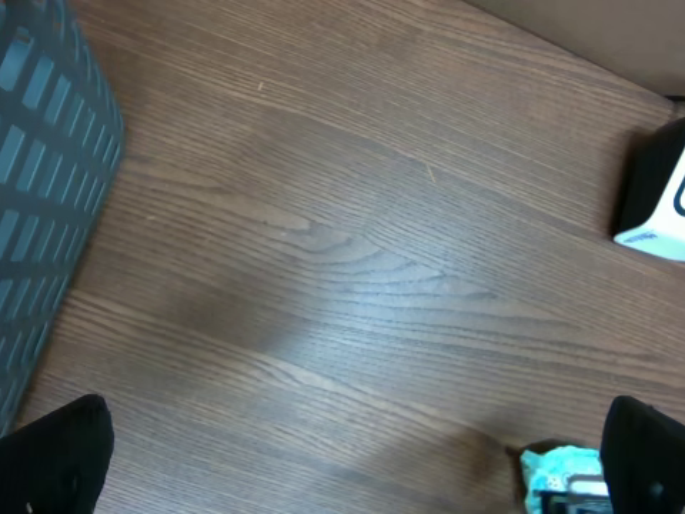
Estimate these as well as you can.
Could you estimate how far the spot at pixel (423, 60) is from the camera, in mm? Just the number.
437
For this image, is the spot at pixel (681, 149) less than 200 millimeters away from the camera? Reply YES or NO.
NO
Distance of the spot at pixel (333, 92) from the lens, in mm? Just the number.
424
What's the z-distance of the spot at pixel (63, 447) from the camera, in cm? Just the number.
8.0
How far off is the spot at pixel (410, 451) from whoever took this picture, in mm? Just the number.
415
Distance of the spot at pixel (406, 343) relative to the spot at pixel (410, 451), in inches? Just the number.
3.8
